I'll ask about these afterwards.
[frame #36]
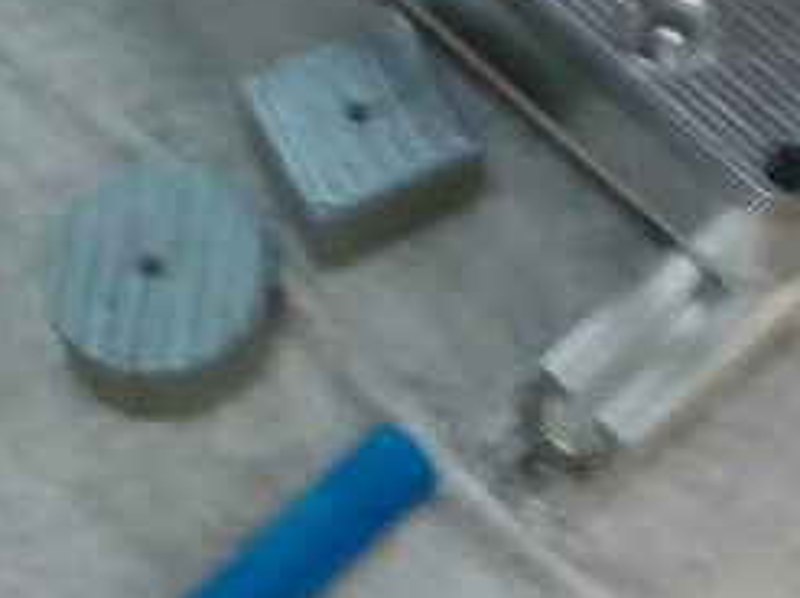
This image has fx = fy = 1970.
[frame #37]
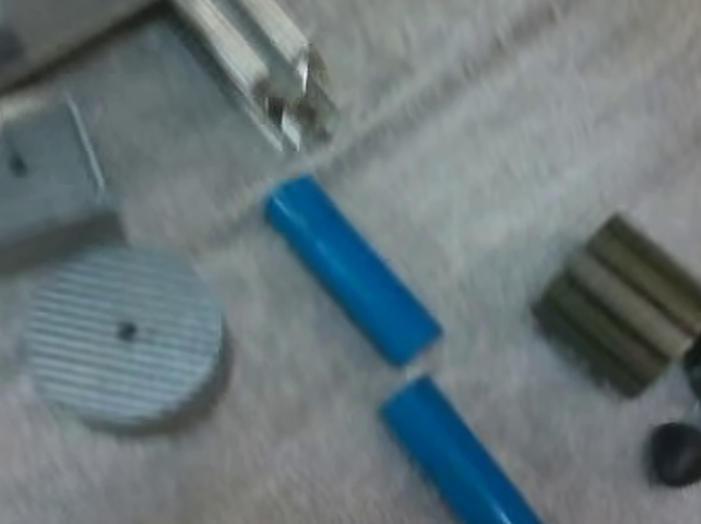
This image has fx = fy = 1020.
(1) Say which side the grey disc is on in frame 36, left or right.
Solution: left
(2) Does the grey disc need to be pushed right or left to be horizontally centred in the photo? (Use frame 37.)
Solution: right
